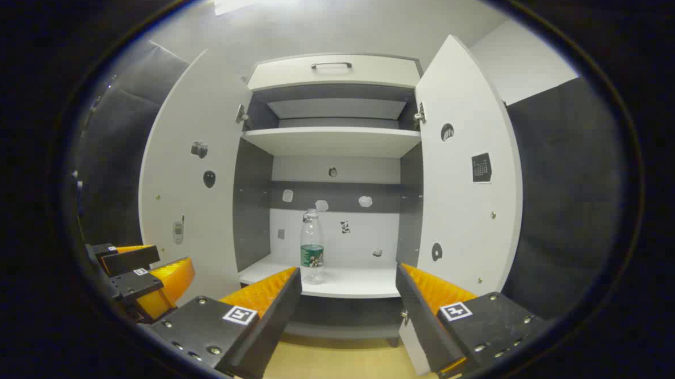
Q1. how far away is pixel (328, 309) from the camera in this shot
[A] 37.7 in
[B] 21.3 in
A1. B

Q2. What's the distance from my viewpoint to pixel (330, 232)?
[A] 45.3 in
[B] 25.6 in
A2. B

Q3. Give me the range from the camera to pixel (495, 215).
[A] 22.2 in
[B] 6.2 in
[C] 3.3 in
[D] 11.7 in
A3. B

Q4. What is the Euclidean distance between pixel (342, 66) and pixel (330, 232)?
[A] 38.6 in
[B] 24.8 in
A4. B

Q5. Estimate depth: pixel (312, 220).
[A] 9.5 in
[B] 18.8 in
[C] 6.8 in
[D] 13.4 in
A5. B

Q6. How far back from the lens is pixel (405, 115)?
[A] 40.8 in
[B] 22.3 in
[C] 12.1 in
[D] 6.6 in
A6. B

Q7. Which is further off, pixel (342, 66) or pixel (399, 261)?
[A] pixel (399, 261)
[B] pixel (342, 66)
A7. A

